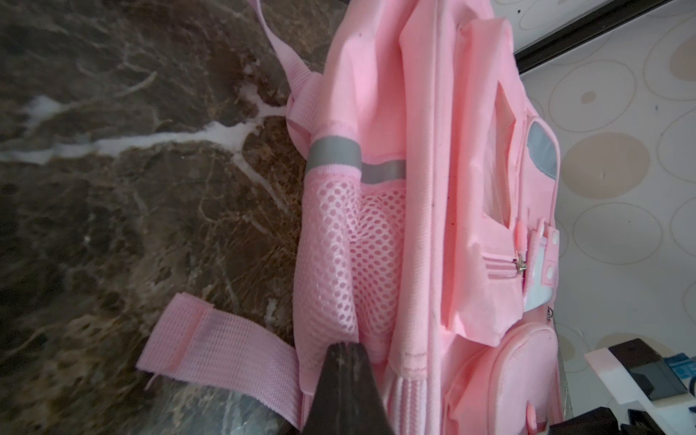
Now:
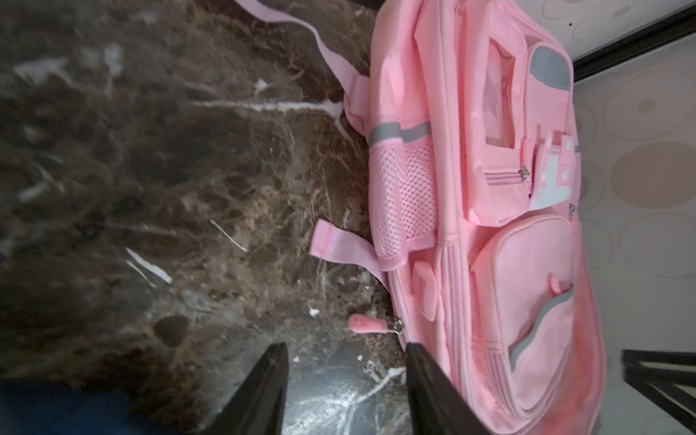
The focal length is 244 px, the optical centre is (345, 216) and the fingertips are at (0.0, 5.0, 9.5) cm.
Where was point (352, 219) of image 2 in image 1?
[280, 315]
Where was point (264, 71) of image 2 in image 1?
[58, 77]
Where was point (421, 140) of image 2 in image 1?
[388, 184]
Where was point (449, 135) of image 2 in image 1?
[433, 184]
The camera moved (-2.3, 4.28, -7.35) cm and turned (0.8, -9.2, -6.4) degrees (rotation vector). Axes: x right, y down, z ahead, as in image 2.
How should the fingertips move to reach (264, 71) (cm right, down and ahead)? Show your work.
Match in image 1: (58, 77)
Lens distortion: small
With the camera's turn undone = (58, 77) rotated by (-0.8, 9.2, 6.4) degrees = (152, 77)
Parallax in x = 152 - 264 = -112 px
Pixels from centre = 152 - 345 = -193 px
Depth = (focal length * move right - pixels from centre * move ahead) / parallax = (244 * (-2.3) - (-193) * (-7.35)) / (-112) = (-561.2 - 1418.55) / (-112) = -1979.75 / (-112) = 17.7 cm
Right of the camera ~ -5.9 cm
Down from the camera ~ -9.9 cm
From the fingertips = (right, down, depth) - fingertips = (-5.9, -9.9, 17.7) - (0.0, 5.0, 9.5) = (-5.9, -14.9, 8.2) cm
Is that point where the fingertips would close? no
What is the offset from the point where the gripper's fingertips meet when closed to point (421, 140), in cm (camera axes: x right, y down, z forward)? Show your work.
Match in image 1: (388, 184)
Lens distortion: small
With the camera's turn undone = (388, 184) rotated by (-0.8, 9.2, 6.4) degrees = (433, 194)
Parallax in y = 194 - 140 = 54 px
Pixels from centre = 194 - 216 = -22 px
Depth = (focal length * move down - pixels from centre * move ahead) / parallax = (244 * 4.28 - (-22) * (-7.35)) / 54 = (1044.32 - 161.7) / 54 = 882.62 / 54 = 16.3 cm
Right of the camera ~ 5.1 cm
Down from the camera ~ -4.7 cm
From the fingertips = (right, down, depth) - fingertips = (5.1, -4.7, 16.3) - (0.0, 5.0, 9.5) = (5.1, -9.7, 6.8) cm
Is that point where the fingertips would close? no
